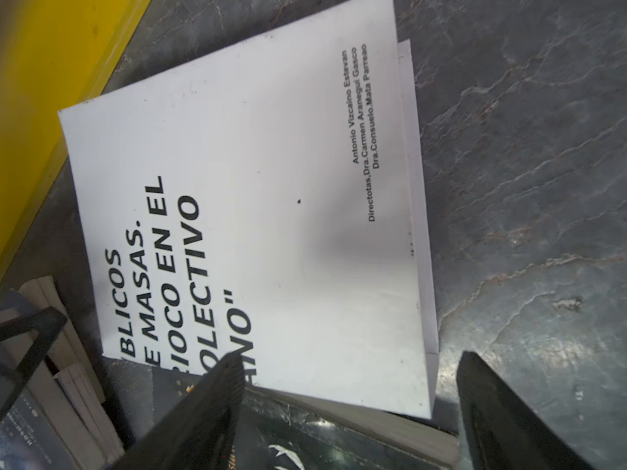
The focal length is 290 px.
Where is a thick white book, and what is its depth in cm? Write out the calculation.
Location: (246, 163)
Edges: (228, 47), (292, 392)
Span in pixels = √((292 - 228)² + (392 - 47)²) = 351 px
True span ≈ 15.5 cm
Distance from the camera = focal length × true span / span in pixels = 290 × 15.5 / 351 = 12.8 cm
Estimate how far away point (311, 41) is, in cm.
11.8
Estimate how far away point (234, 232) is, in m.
0.143
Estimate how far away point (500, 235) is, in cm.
13.9
